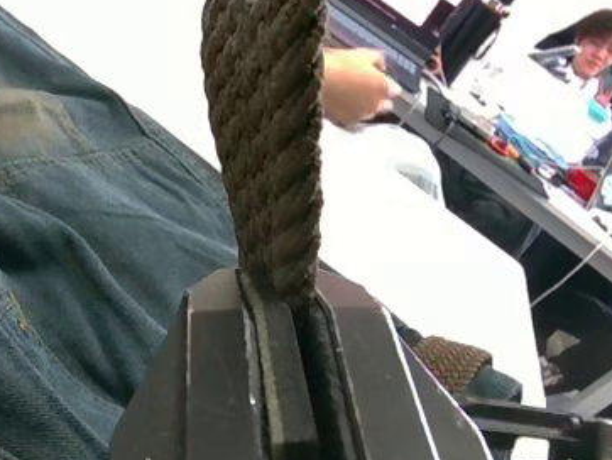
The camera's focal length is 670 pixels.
Prompt: what is distance of the point at (x=573, y=186) to the camera
Answer in centimeters. Format: JSON
Response: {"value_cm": 151.2}

Prompt: closer one? the woven strap at (x=273, y=71) / the point at (x=376, y=286)
Format: JSON
Response: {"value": "woven strap at (x=273, y=71)"}

Prompt: Distance of the woven strap at (x=273, y=71) relative to the point at (x=110, y=377)? Answer in centimeters. Format: JSON
Response: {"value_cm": 18.4}

